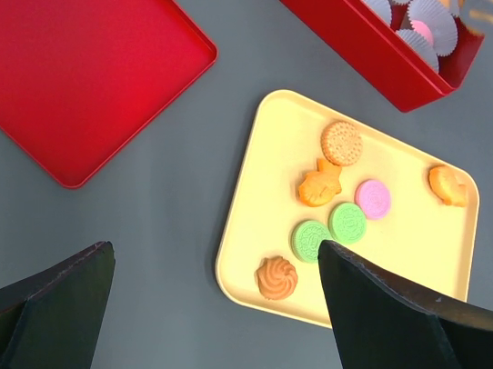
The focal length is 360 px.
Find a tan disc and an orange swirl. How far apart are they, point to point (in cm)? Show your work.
Tan disc: pixel (342, 143), depth ≈ 37.8 cm
Orange swirl: pixel (276, 276), depth ≈ 33.9 cm
Gap in the image plane ≈ 15.5 cm
Depth gap = 37.8 - 33.9 = 3.9 cm
Straight-line distance = sqrt(gap in the image plane^2 + depth gap^2) = sqrt(15.5^2 + 3.9^2) = 16.0 cm
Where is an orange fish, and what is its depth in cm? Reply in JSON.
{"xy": [317, 184], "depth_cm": 35.7}
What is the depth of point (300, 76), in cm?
38.7
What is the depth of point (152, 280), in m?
0.317
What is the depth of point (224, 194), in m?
0.347
